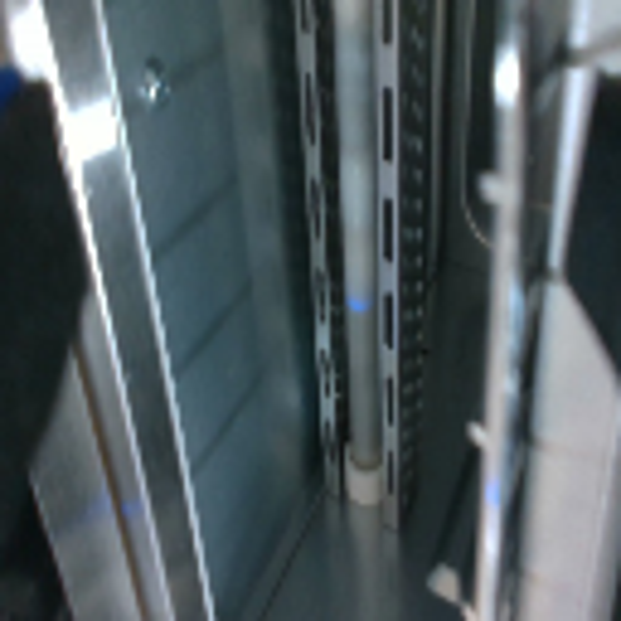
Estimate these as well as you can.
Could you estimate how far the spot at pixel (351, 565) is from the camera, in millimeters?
193mm
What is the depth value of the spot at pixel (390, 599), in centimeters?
18.5cm
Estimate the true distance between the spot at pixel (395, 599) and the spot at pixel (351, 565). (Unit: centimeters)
1.6cm
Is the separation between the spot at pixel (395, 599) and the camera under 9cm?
no
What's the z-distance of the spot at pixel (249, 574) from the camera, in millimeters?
177mm
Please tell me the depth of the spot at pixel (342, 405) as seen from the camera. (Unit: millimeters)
198mm
